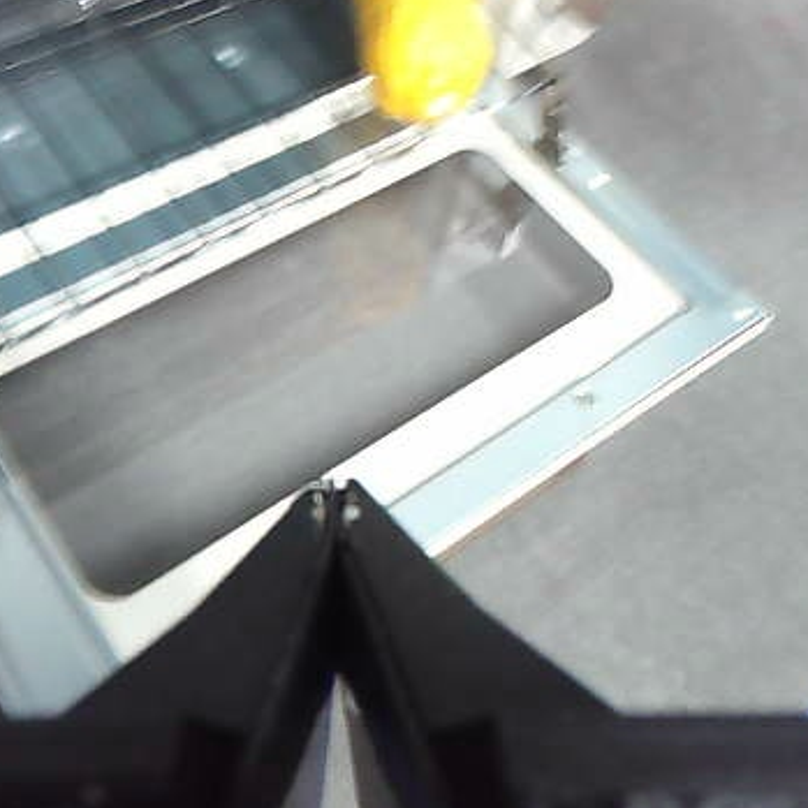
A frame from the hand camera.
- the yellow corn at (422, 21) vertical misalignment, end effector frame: Up by 0.03 meters
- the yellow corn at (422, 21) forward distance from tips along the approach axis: 0.29 meters
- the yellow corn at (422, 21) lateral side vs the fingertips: Right
